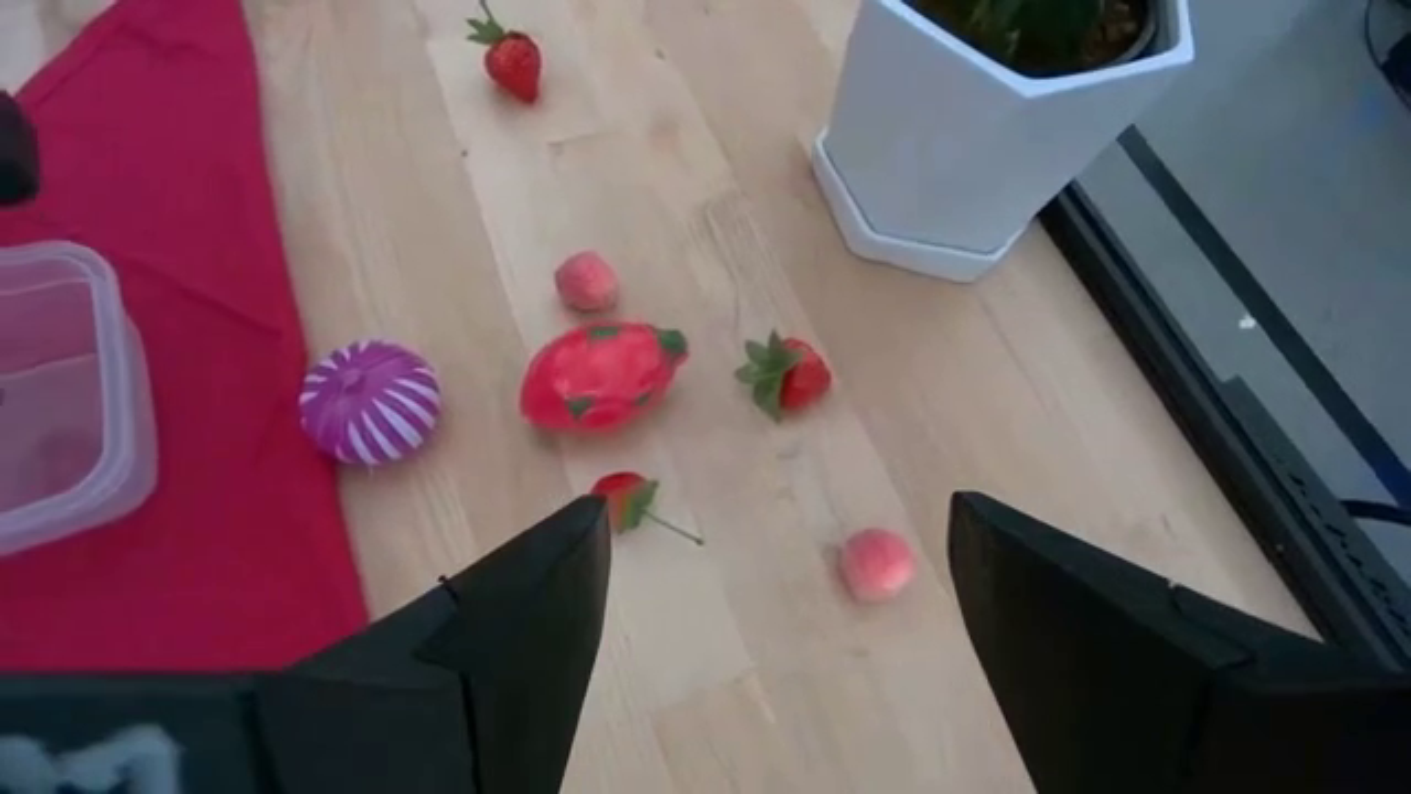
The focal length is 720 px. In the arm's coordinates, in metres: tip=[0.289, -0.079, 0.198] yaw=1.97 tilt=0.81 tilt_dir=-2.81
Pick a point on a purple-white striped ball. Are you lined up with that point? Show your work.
Purple-white striped ball: at (371, 402)
Where the gripper would land if it went straight down: (698, 662)
Gap right in the picture ~ -0.136 m
Gap up in the picture ~ 0.094 m
Picture right, in the arm's axes = (cos(yaw), sin(yaw)) = (cos(1.97), sin(1.97)) = (-0.389, 0.921)
Picture up, in the arm's axes = (-sin(yaw), cos(yaw)) = (-0.921, -0.389)
Move = gap right * picture right + gap up * picture up = -0.136 * (-0.389, 0.921) + 0.094 * (-0.921, -0.389) = (-0.034, -0.162) m
New position = tip + move = (0.289, -0.079) + (-0.034, -0.162) = (0.255, -0.241) m
Distance to move = sqrt((-0.034)**2 + (-0.162)**2) = 0.166 m
Lined up (within 0.02 m)? 0.166 >= 0.02, so no
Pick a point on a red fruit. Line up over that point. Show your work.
Red fruit: at (600, 378)
Where the gripper would land if it went straight down: (698, 662)
Gap right in the picture ~ -0.045 m
Gap up in the picture ~ 0.110 m
Picture right, in the arm's axes = (cos(yaw), sin(yaw)) = (cos(1.97), sin(1.97)) = (-0.389, 0.921)
Picture up, in the arm's axes = (-sin(yaw), cos(yaw)) = (-0.921, -0.389)
Move = gap right * picture right + gap up * picture up = -0.045 * (-0.389, 0.921) + 0.110 * (-0.921, -0.389) = (-0.084, -0.084) m
New position = tip + move = (0.289, -0.079) + (-0.084, -0.084) = (0.205, -0.163) m
Distance to move = sqrt((-0.084)**2 + (-0.084)**2) = 0.119 m
Lined up before the move (within 0.02 m)? 0.119 >= 0.02, so no
